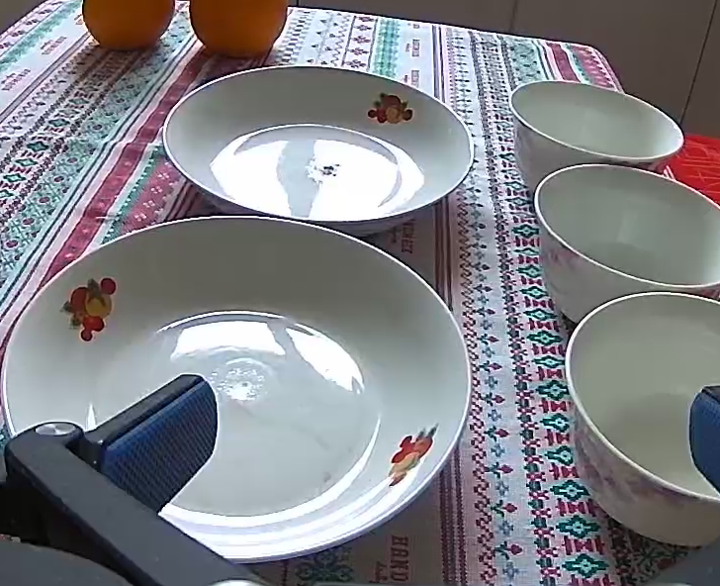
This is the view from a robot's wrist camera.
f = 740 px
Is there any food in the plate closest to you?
No, it's empty.
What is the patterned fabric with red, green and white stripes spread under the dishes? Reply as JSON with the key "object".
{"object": "tablecloth"}
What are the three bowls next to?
The three bowls are next to the two white plates.
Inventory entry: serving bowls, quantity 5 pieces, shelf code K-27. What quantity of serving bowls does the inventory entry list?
The entry lists 5 pieces.
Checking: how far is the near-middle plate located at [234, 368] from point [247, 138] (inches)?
Approx. 7.2 in.
